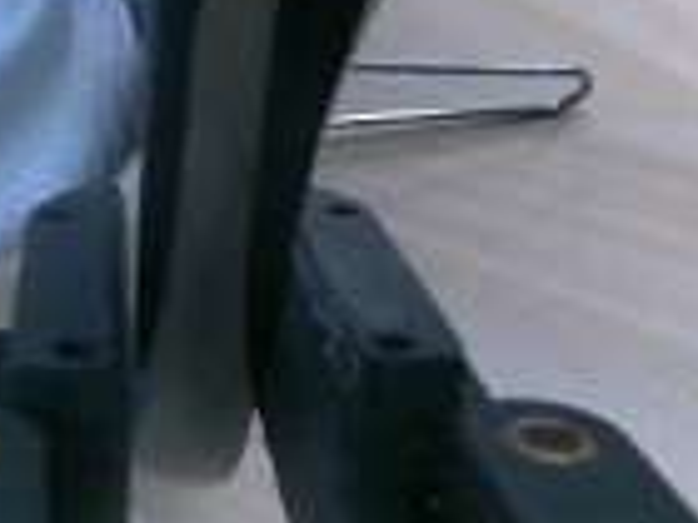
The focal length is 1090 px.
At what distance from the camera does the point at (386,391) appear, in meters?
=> 0.08 m
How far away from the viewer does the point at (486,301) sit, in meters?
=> 0.21 m
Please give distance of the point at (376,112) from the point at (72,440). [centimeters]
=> 16 cm
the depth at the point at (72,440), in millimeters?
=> 73 mm
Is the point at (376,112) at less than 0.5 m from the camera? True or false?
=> True
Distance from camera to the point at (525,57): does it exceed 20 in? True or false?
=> False
